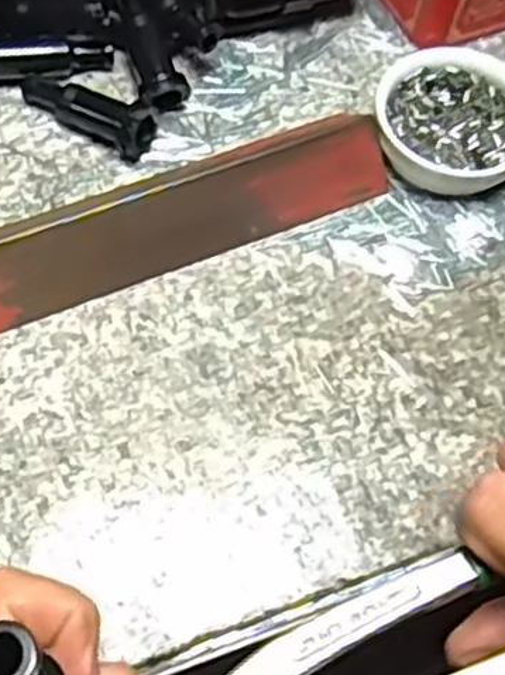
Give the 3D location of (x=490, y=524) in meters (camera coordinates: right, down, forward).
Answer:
(0.058, 0.046, 0.236)

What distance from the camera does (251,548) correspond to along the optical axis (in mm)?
347

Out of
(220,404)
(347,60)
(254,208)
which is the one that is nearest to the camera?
(220,404)

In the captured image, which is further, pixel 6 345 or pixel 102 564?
pixel 6 345

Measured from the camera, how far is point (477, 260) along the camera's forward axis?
0.42 metres

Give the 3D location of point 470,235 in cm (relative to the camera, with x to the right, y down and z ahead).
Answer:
(9.7, -4.6, 42.4)

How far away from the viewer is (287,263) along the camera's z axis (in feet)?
1.34

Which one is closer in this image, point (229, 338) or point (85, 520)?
point (85, 520)

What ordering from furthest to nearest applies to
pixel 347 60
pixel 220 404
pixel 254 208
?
pixel 347 60 → pixel 254 208 → pixel 220 404

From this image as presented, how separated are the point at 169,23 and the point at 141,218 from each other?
11.2 centimetres

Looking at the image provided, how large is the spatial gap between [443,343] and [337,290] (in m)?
0.05

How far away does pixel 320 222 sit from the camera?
42.0cm

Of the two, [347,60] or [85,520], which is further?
[347,60]

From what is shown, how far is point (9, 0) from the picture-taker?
434 mm

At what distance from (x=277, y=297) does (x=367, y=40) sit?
0.541 ft

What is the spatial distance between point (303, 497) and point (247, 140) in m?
0.18

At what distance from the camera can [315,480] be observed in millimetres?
360

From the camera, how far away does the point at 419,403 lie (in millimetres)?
381

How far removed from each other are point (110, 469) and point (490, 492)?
16.3cm

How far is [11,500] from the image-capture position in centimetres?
34.6

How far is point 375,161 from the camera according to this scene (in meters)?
0.42

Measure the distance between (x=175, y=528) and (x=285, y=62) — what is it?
0.807 ft

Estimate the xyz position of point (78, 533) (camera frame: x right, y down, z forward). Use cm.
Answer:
(-6.4, 7.2, 34.2)
